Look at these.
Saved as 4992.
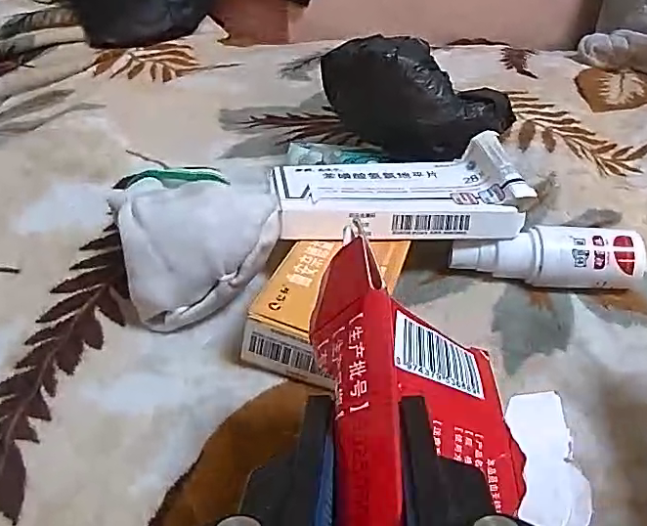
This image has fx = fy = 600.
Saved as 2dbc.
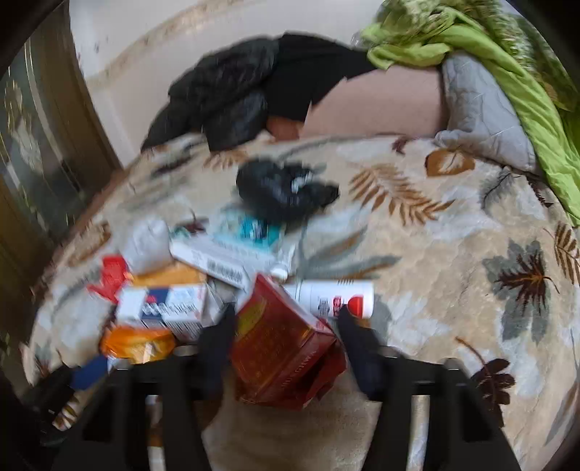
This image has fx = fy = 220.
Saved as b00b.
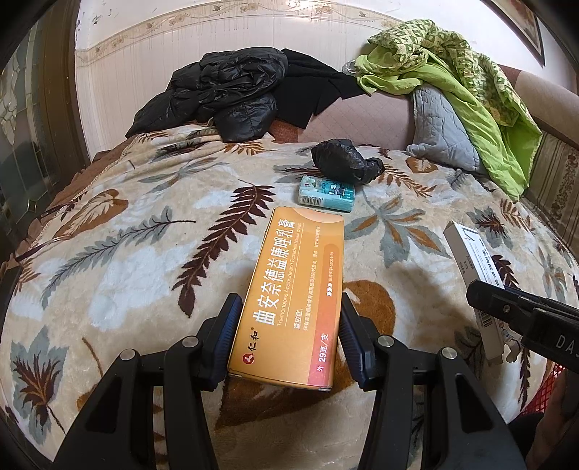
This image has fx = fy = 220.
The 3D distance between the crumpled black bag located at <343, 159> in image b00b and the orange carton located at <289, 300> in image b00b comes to twenty-four centimetres.
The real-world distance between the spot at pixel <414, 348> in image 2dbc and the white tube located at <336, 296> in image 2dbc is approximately eight centimetres.
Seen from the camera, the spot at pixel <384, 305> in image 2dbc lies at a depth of seventeen centimetres.
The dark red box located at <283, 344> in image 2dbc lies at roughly eleven centimetres from the camera.
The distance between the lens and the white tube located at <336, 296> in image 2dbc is sixteen centimetres.
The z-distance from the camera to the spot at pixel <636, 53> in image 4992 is fifty-eight centimetres.
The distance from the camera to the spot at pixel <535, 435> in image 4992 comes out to sixteen centimetres.
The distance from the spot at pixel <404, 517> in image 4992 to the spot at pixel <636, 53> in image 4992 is sixty-five centimetres.
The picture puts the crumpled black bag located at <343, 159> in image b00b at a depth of twenty-eight centimetres.
